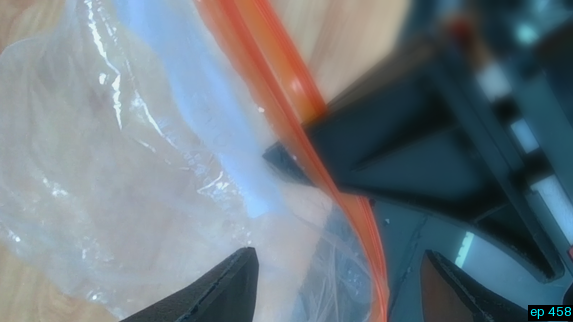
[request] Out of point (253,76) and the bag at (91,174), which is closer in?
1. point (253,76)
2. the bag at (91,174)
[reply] 1. point (253,76)
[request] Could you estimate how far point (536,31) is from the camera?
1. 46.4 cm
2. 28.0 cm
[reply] 1. 46.4 cm
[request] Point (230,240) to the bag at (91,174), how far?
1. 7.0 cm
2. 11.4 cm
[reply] 2. 11.4 cm
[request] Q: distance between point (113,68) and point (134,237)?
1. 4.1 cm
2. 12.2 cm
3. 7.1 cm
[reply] 2. 12.2 cm
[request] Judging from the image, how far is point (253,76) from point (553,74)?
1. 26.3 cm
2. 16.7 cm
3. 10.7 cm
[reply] 3. 10.7 cm
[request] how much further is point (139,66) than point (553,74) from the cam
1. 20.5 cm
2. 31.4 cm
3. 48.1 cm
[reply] 1. 20.5 cm
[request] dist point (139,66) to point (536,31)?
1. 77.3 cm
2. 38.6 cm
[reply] 2. 38.6 cm
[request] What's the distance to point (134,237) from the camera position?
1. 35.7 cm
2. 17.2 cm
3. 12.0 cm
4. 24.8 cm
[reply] 1. 35.7 cm
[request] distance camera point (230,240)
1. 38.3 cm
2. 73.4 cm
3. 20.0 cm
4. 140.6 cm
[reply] 1. 38.3 cm
